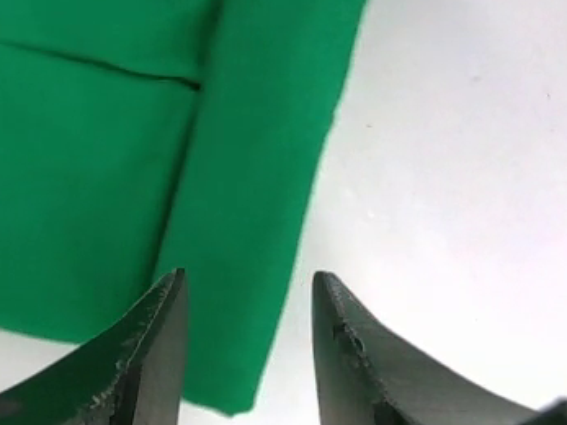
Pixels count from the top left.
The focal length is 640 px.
> How far does the camera sit from the spot at [278, 265], in inches? Just the number.
8.4
> Report the point-to-point distance between the spot at [301, 201] and the spot at [409, 270]. Answer in inches. Just the number.
2.4
> Could you figure out which of the spot at [301, 201] and the spot at [409, 270] is farther away?
spot at [409, 270]
> Could you work out the distance between the spot at [564, 51] and the spot at [10, 319], in inches? Just the number.
9.1
> Distance, the spot at [497, 71] to the spot at [43, 263], in inches? Just the number.
7.3
> Let me know the depth of the spot at [43, 263]. Answer in inches. Just the number.
8.7
> the depth at the spot at [10, 319], in inches? Just the number.
8.7
> Estimate the distance from the camera to the spot at [564, 51]. Answer in inches. Just the number.
9.9
